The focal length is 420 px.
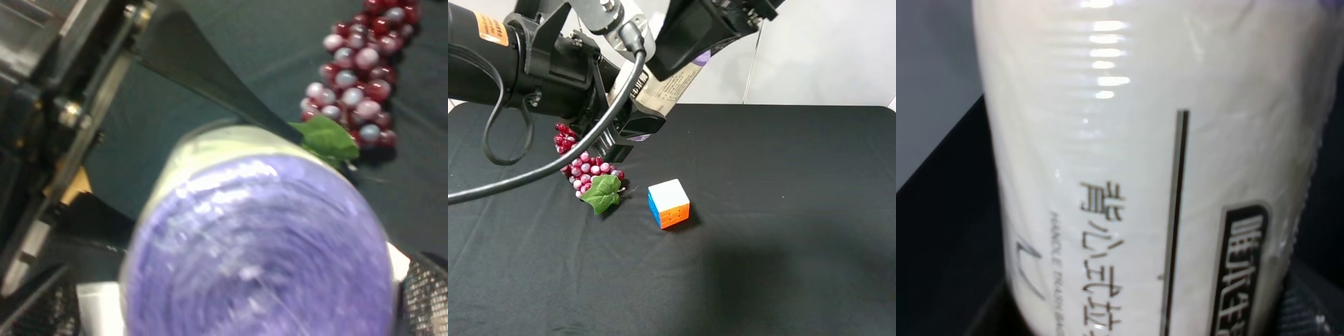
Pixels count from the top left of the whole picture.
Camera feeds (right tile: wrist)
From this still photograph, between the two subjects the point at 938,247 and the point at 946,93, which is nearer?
the point at 938,247

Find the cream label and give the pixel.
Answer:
(1127,176)

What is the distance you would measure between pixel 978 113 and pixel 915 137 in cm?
8.1

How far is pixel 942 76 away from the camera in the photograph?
0.549m

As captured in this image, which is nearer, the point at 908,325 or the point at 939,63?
the point at 908,325

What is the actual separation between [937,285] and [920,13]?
0.318 metres

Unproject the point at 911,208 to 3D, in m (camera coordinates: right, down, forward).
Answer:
(-0.236, 0.048, 0.487)

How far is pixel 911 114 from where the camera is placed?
1.736ft

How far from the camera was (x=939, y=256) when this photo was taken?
1.467 feet

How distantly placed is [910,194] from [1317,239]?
0.435 meters

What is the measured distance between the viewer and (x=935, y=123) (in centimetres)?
55.1

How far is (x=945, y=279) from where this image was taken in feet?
1.419

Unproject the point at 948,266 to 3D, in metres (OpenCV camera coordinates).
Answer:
(-0.174, 0.103, 0.439)

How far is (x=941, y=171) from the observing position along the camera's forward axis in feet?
1.657

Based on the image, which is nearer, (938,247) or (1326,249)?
(1326,249)

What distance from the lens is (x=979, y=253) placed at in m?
0.440

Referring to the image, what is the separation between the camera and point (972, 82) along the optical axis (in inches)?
22.94

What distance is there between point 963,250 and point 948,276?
0.095ft
